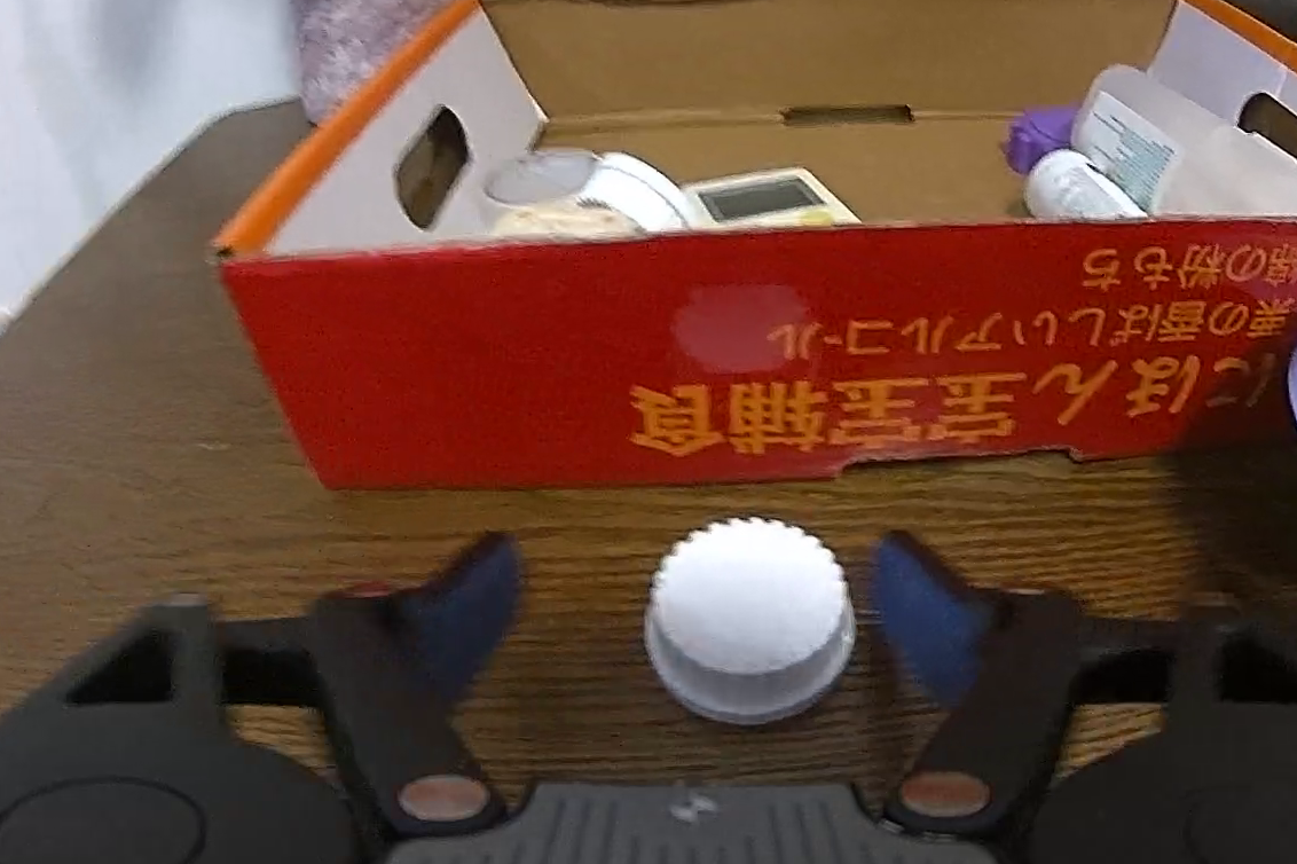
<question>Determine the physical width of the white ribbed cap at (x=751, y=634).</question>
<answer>Around 4.0 cm</answer>
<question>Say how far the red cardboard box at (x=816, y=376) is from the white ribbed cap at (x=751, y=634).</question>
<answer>Around 5.5 cm</answer>
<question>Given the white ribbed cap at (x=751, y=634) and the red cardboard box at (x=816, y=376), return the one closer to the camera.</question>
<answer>The white ribbed cap</answer>
